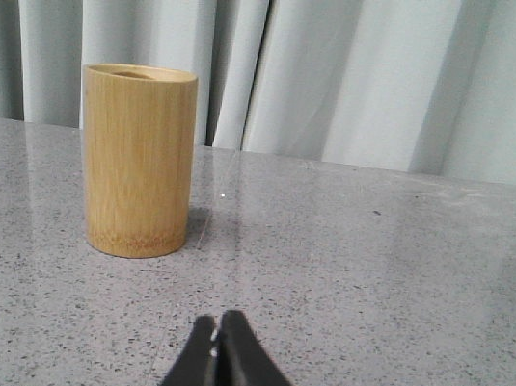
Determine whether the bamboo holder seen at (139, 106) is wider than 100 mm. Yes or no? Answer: No.
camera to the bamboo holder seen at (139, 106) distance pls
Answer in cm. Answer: Approx. 30.2 cm.
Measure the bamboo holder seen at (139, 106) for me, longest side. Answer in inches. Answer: Approx. 5.8 in.
